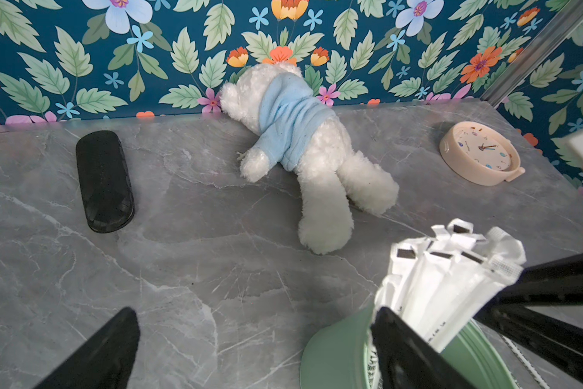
After a vertical flip (top swapped with bottom), which half of the image would the part of the black case @ (105, 180) be in, right or left?
Answer: Left.
Which vertical rule-of-thirds line is the black case @ (105, 180) farther from: right or left?
Answer: Right.
